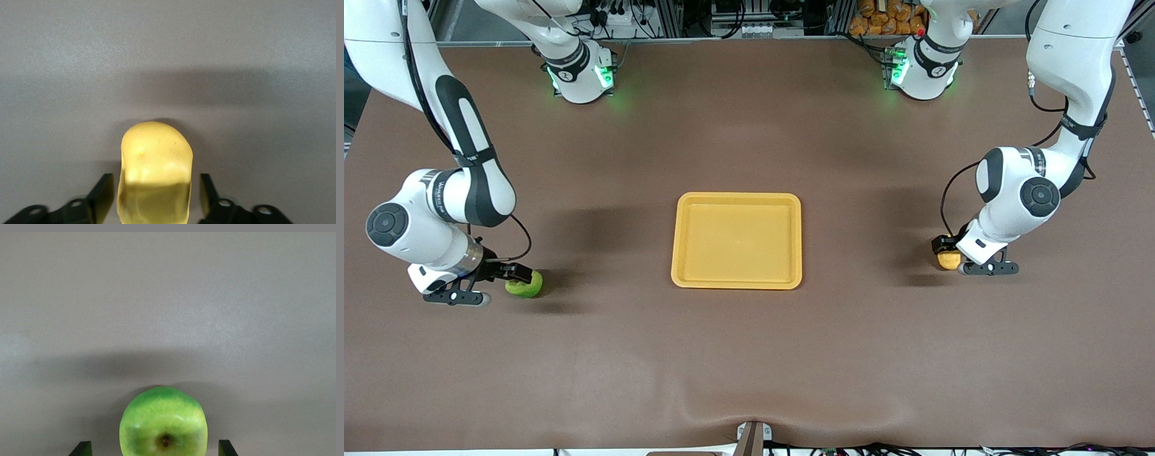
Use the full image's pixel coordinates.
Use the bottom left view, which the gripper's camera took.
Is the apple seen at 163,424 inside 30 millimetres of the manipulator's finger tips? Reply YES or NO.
YES

